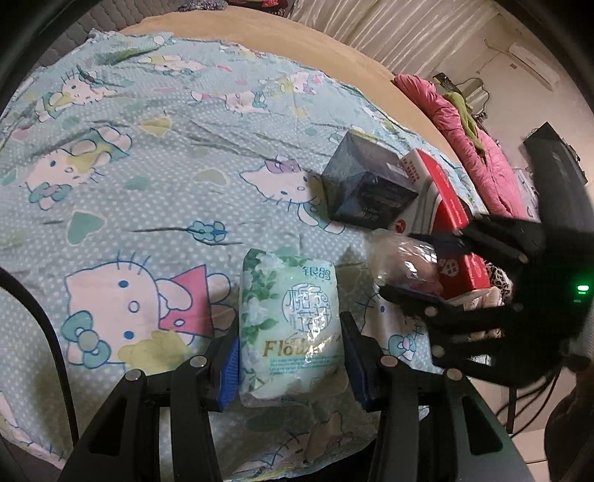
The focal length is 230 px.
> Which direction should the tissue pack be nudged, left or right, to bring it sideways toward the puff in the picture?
Right.
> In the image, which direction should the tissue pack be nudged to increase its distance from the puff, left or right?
Left.
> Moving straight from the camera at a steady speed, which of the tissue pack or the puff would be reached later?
The puff.
